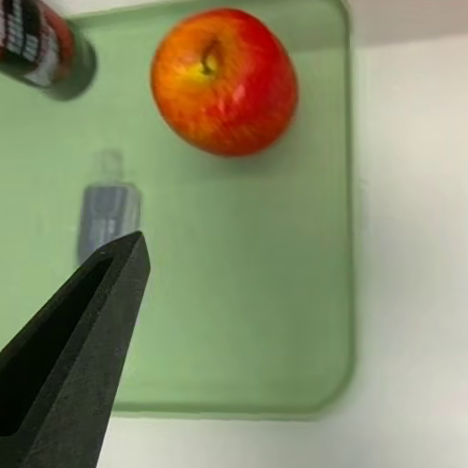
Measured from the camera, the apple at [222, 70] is 12.5in away.
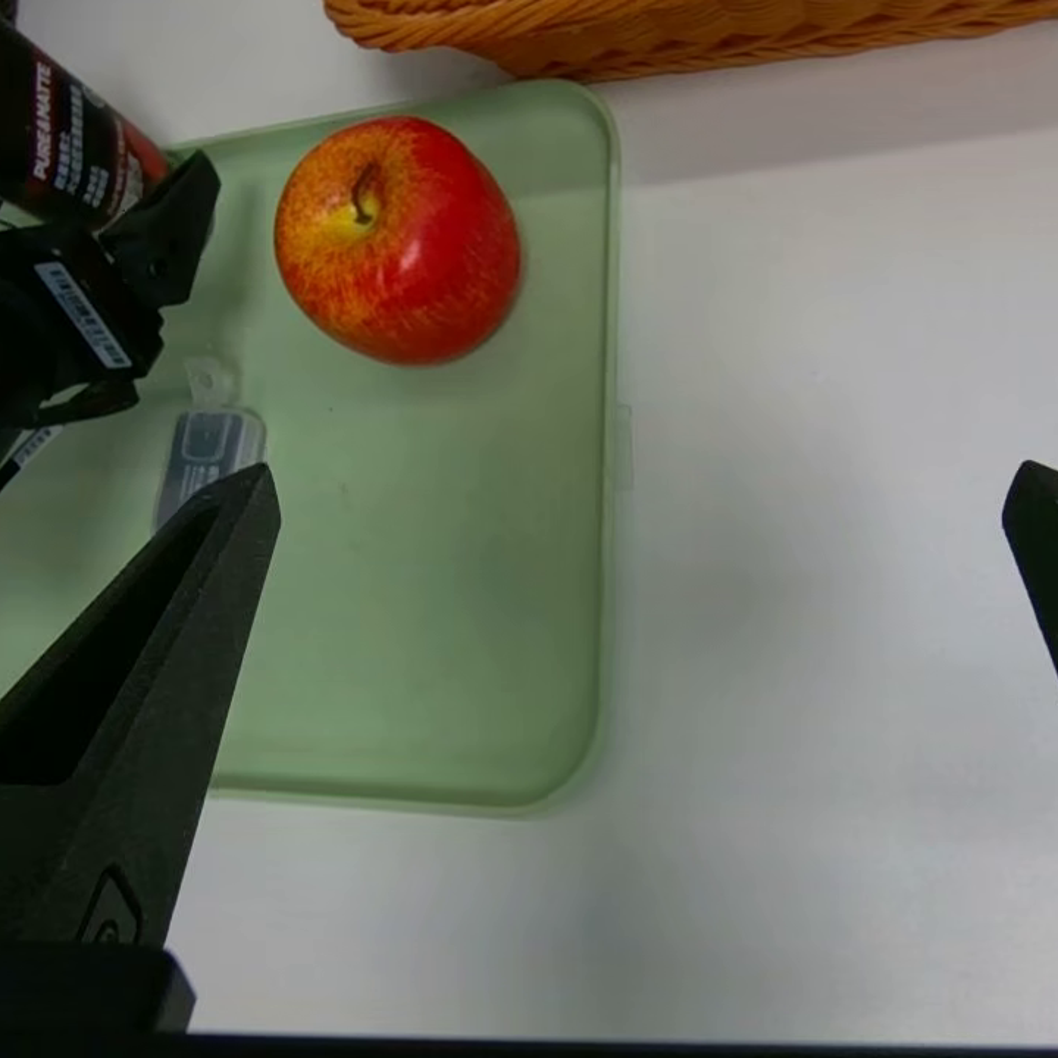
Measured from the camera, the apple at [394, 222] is 11.7in away.
